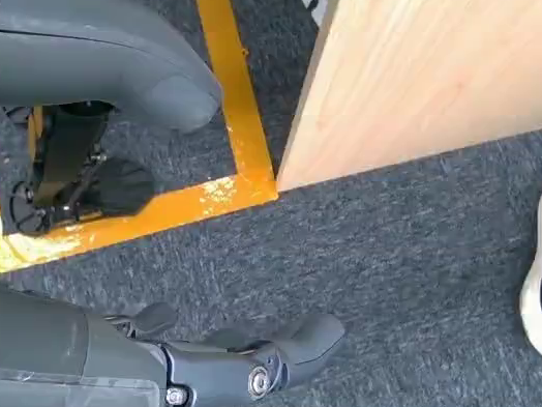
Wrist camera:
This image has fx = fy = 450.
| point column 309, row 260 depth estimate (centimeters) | 75.5 |
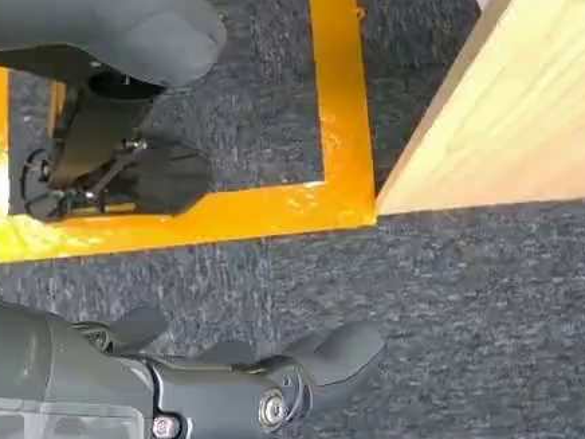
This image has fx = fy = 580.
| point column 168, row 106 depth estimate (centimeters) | 75.8 |
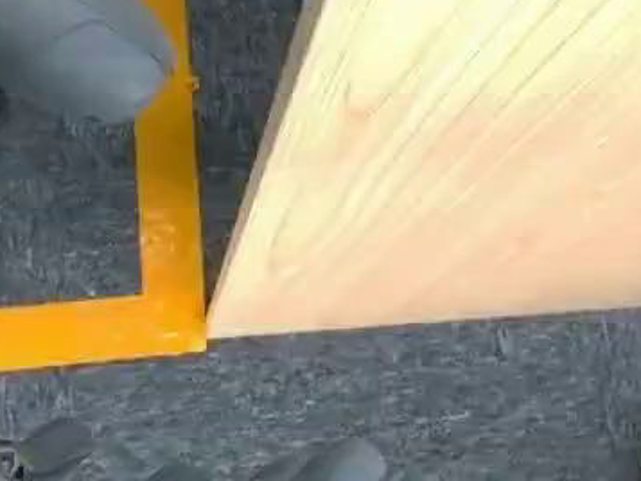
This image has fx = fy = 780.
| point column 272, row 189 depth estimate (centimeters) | 36.5 |
